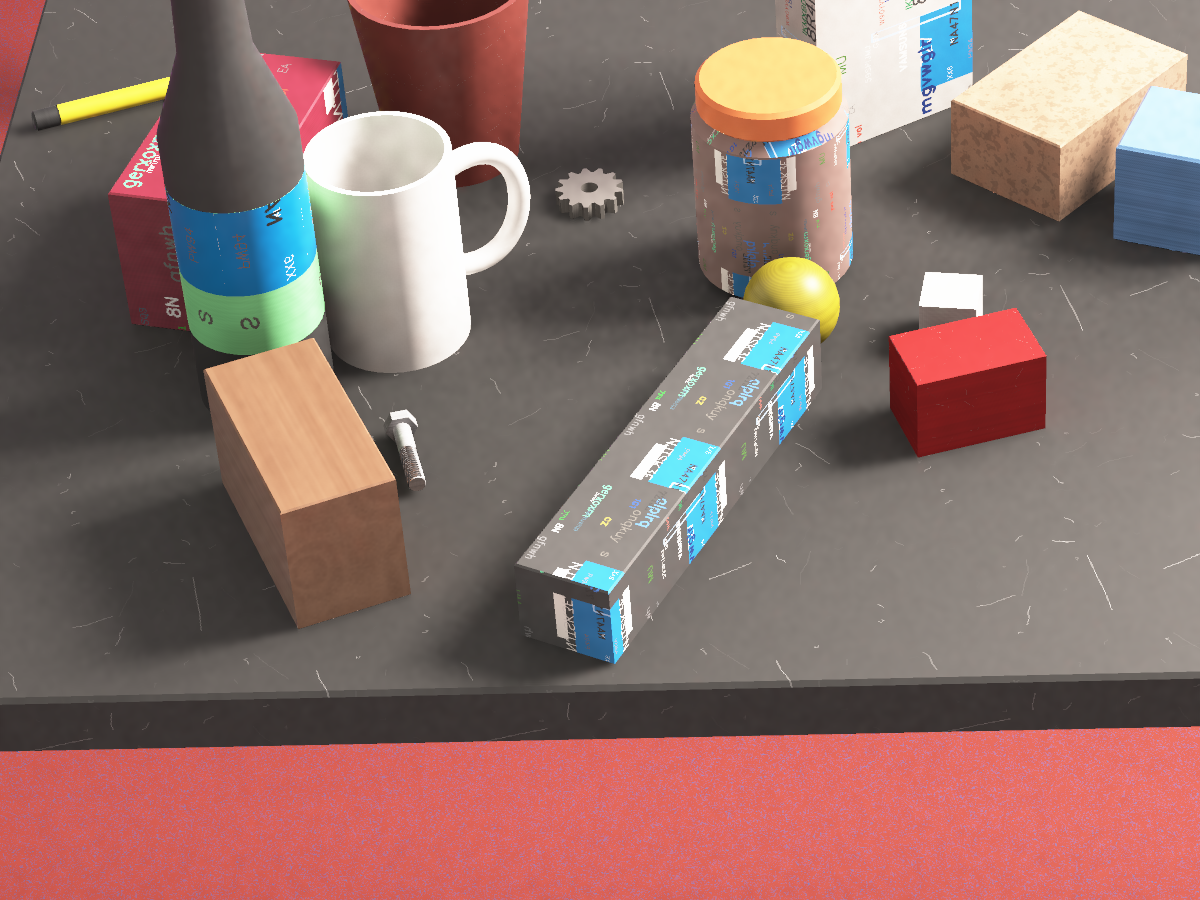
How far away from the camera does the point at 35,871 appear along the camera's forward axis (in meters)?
2.591

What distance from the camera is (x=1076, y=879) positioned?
2517mm

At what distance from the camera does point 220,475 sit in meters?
1.570

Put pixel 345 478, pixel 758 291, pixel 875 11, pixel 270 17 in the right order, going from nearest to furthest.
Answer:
pixel 345 478, pixel 758 291, pixel 875 11, pixel 270 17

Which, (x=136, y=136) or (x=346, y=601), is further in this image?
(x=136, y=136)

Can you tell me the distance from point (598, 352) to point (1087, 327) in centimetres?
21.7

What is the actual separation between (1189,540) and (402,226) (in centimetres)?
36.2

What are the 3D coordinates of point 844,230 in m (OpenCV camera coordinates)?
(0.110, -0.099, 1.629)

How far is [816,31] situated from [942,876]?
990 millimetres

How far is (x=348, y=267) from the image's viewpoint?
1586mm

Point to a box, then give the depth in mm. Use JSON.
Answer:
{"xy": [668, 480], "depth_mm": 1486}

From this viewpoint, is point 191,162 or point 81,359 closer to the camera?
point 191,162

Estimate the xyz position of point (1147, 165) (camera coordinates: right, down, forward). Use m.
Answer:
(0.245, -0.127, 1.625)

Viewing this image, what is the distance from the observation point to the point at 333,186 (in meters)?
1.565

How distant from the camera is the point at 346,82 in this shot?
5.919ft

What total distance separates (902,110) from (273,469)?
1.376 feet

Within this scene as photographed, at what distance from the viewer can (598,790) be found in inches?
103.02

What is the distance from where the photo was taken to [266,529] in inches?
58.69
